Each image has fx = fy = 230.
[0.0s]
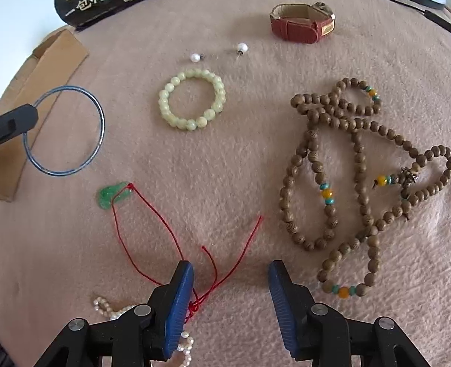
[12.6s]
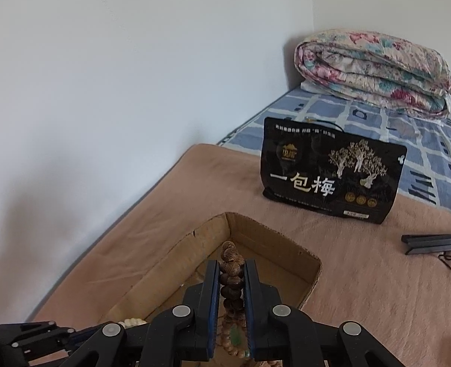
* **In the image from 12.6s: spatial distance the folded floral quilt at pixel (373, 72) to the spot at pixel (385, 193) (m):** 0.72
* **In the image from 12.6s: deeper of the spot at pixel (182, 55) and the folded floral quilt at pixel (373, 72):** folded floral quilt at pixel (373, 72)
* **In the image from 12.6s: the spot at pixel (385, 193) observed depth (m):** 0.30
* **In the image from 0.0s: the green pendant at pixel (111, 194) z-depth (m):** 0.16
